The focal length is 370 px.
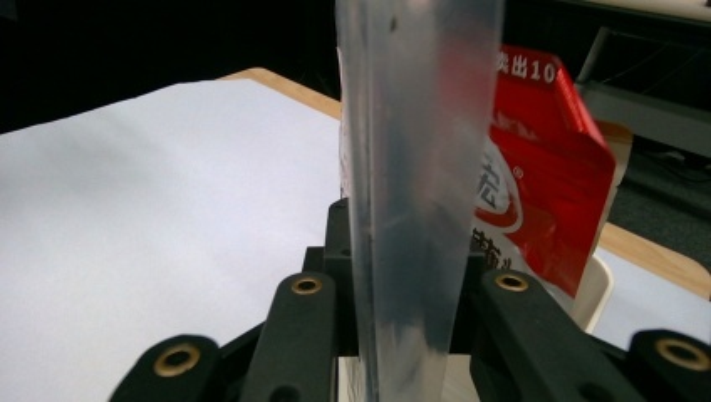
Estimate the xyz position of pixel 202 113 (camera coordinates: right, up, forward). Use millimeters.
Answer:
(-239, 138, 569)

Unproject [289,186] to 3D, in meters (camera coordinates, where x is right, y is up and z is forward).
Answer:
(-0.079, 0.017, 0.438)

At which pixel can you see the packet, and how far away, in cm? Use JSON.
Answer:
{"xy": [554, 166], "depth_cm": 14.3}

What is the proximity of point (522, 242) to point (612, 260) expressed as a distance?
25.6 cm

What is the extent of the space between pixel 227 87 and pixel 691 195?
6.138ft

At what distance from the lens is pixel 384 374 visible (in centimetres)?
7.6

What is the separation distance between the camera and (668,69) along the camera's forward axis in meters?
1.488

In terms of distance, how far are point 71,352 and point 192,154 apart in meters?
0.271

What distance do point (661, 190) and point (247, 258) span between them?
1851mm

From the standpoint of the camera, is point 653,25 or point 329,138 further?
point 653,25

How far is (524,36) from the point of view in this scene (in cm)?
179.2

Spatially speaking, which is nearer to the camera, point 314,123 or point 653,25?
point 314,123

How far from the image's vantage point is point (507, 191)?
6.96 inches

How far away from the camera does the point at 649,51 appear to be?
4.882 feet

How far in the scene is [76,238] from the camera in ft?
1.193

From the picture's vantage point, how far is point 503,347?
63mm

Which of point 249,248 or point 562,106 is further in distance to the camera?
point 249,248

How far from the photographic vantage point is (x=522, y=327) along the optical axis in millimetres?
62
